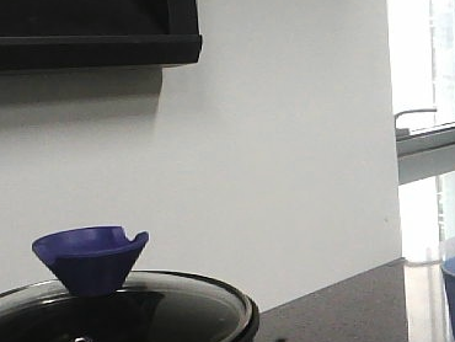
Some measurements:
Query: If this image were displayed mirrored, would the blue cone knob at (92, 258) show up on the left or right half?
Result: right
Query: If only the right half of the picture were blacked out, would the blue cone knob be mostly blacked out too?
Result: no
